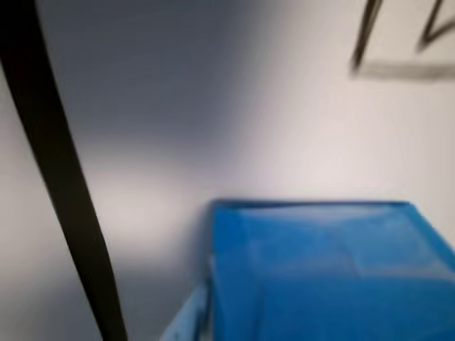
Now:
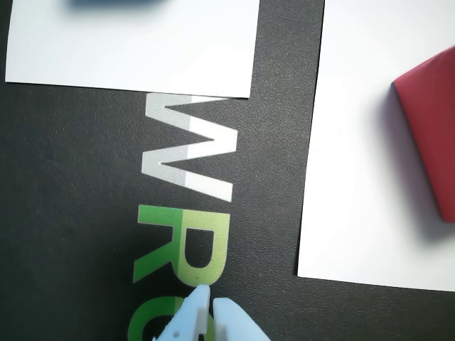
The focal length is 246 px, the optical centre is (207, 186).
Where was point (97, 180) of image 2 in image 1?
out of view
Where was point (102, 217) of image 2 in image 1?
out of view
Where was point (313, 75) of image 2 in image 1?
out of view
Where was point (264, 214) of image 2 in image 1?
out of view
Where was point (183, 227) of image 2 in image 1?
out of view
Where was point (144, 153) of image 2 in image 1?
out of view
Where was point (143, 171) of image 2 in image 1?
out of view
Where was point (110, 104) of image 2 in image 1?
out of view
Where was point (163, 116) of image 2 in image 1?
out of view
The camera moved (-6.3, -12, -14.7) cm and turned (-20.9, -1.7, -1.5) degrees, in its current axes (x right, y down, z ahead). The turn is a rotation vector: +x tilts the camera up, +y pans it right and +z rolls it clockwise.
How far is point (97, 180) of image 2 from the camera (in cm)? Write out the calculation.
Same point in image 1: out of view, so can't triangulate
Estimated depth ≈ 11.9 cm
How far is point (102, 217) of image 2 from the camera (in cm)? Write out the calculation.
Same point in image 1: out of view, so can't triangulate
Estimated depth ≈ 12.0 cm
